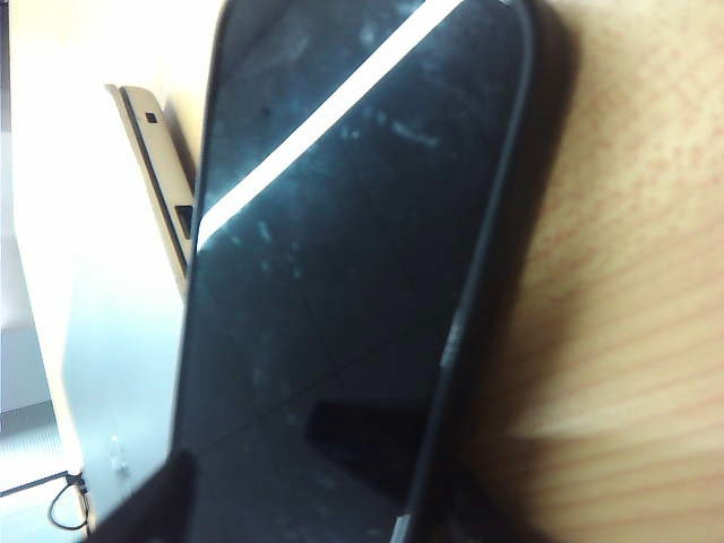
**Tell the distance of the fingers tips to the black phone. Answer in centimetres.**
roughly 6.1 centimeters

